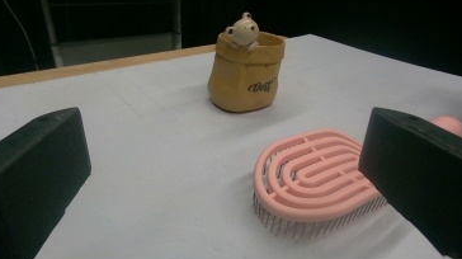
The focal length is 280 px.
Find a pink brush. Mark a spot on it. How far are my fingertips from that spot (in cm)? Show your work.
Where the fingertips would meet: pixel (223, 123), depth ≈ 10.8 cm
Pink brush: pixel (314, 193), depth ≈ 17.7 cm
Forward = object depth − fingertip depth = 17.7 − 10.8 = 6.9 cm
Right of the fingertips ≈ 6.1 cm
Down from the fingertips ≈ 4.2 cm
Distance = √(forward² + right² + down²) = √(6.9² + 6.1² + 4.2²) = 10.1 cm
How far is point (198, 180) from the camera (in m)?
0.23
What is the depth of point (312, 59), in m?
0.52
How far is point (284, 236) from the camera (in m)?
0.18
